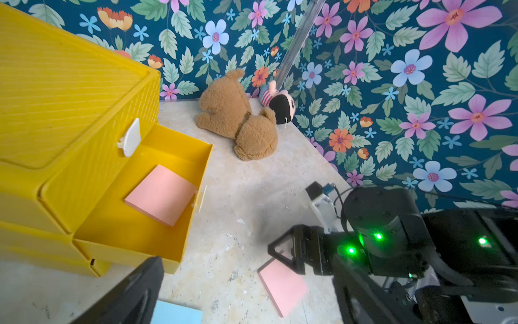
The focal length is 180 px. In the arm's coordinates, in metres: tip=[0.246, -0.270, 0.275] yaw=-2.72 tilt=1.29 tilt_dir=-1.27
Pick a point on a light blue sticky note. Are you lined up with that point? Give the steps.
Light blue sticky note: pixel (170, 313)
Going straight down, the gripper lands: below the image
Offset right in the image ≈ -0.024 m
Offset up in the image ≈ 0.012 m
Image right, in the arm's axes = (cos(yaw), sin(yaw)) = (cos(-2.72), sin(-2.72)) = (-0.912, -0.409)
Image up, in the arm's axes = (-sin(yaw), cos(yaw)) = (0.409, -0.912)
Move = offset right * image right + offset up * image up = -0.024 * (-0.912, -0.409) + 0.012 * (0.409, -0.912) = (0.027, -0.001) m
Target = tip + move = (0.246, -0.270) + (0.027, -0.001) = (0.273, -0.271) m
Distance to move = sqrt(0.027^2 + (-0.001)^2) = 0.027 m
Lined up (within 0.02 m)? 0.027 >= 0.02, so no
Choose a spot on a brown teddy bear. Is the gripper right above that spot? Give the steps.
Brown teddy bear: pixel (229, 119)
Going straight down, the gripper lands: below the image
Offset right in the image ≈ 0.006 m
Offset up in the image ≈ 0.382 m
Image right, in the arm's axes = (cos(yaw), sin(yaw)) = (cos(-2.72), sin(-2.72)) = (-0.912, -0.409)
Image up, in the arm's axes = (-sin(yaw), cos(yaw)) = (0.409, -0.912)
Move = offset right * image right + offset up * image up = 0.006 * (-0.912, -0.409) + 0.382 * (0.409, -0.912) = (0.151, -0.351) m
Target = tip + move = (0.246, -0.270) + (0.151, -0.351) = (0.397, -0.621) m
Distance to move = sqrt(0.151^2 + (-0.351)^2) = 0.382 m
Lined up (within 0.02 m)? 0.382 >= 0.02, so no
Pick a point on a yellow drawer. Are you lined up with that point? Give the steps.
Yellow drawer: pixel (65, 123)
Going straight down, the gripper lands: below the image
Offset right in the image ≈ -0.150 m
Offset up in the image ≈ 0.097 m
Image right, in the arm's axes = (cos(yaw), sin(yaw)) = (cos(-2.72), sin(-2.72)) = (-0.912, -0.409)
Image up, in the arm's axes = (-sin(yaw), cos(yaw)) = (0.409, -0.912)
Move = offset right * image right + offset up * image up = -0.150 * (-0.912, -0.409) + 0.097 * (0.409, -0.912) = (0.176, -0.027) m
Target = tip + move = (0.246, -0.270) + (0.176, -0.027) = (0.422, -0.297) m
Distance to move = sqrt(0.176^2 + (-0.027)^2) = 0.178 m
Lined up (within 0.02 m)? 0.178 >= 0.02, so no
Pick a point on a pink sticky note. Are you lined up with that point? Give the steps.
Pink sticky note: pixel (160, 197)
Going straight down, the gripper lands: below the image
Offset right in the image ≈ -0.080 m
Offset up in the image ≈ 0.130 m
Image right, in the arm's axes = (cos(yaw), sin(yaw)) = (cos(-2.72), sin(-2.72)) = (-0.912, -0.409)
Image up, in the arm's axes = (-sin(yaw), cos(yaw)) = (0.409, -0.912)
Move = offset right * image right + offset up * image up = -0.080 * (-0.912, -0.409) + 0.130 * (0.409, -0.912) = (0.126, -0.086) m
Target = tip + move = (0.246, -0.270) + (0.126, -0.086) = (0.372, -0.356) m
Distance to move = sqrt(0.126^2 + (-0.086)^2) = 0.153 m
Lined up (within 0.02 m)? 0.153 >= 0.02, so no
